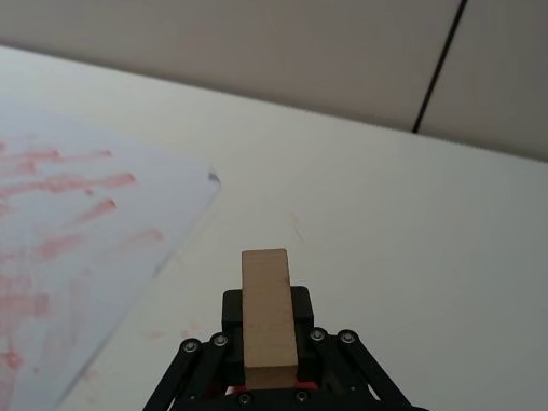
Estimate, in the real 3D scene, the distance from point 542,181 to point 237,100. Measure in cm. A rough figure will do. 25
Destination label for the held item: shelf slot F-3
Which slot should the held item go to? Slot F-3
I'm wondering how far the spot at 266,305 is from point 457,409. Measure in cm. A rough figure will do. 12
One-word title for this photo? Grasp
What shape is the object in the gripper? It is a rectangular block.
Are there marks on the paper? Yes, reddish ones.
